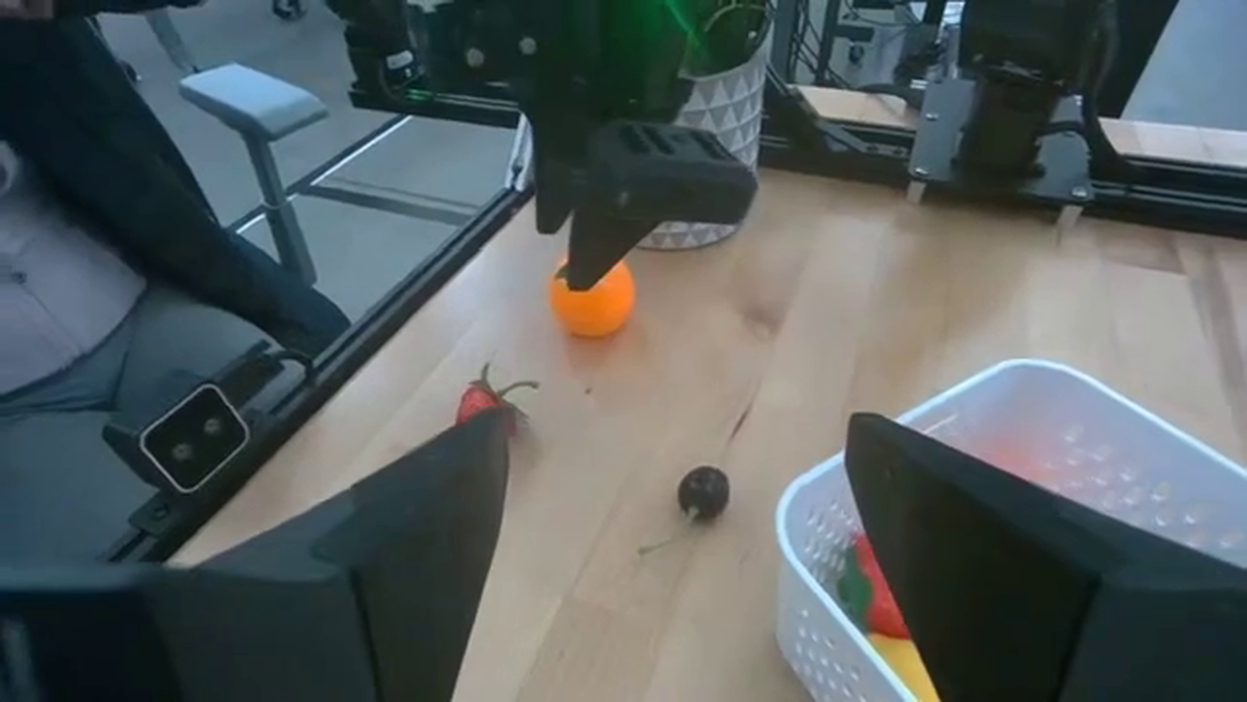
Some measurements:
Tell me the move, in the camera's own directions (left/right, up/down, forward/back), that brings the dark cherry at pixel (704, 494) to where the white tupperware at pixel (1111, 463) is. Right: 152 mm / up: 24 mm / back: 52 mm
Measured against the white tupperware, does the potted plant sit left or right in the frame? Left
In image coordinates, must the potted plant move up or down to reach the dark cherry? Down
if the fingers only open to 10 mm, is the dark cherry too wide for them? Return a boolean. True
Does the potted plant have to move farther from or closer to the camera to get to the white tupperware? Closer
